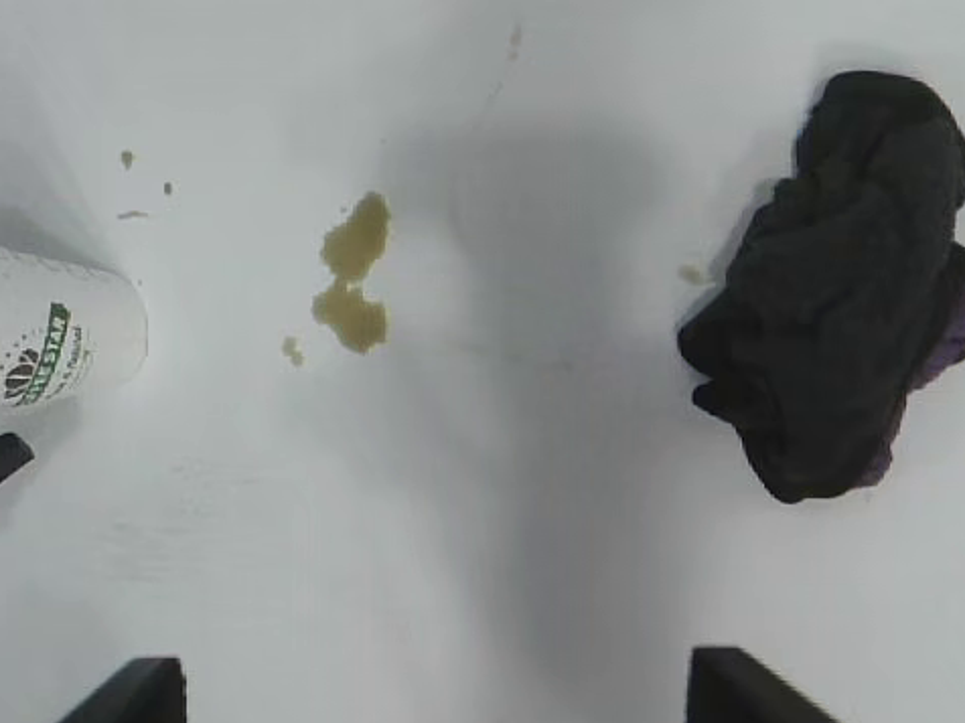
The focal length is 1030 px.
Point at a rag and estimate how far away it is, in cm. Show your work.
Position in the image: (834, 284)
Edges: (746, 230), (963, 358)
Size in the image = sqrt((963 - 746)^2 + (358 - 230)^2) = 252 px
Physical size ≈ 6.6 cm
Depth = focal length * physical size / size in the image = 1030 * 6.6 / 252 = 27.0 cm
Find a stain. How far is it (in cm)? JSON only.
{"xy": [351, 274], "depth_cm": 41.3}
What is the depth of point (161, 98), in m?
0.470
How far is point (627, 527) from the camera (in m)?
0.352
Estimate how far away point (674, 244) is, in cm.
33.7
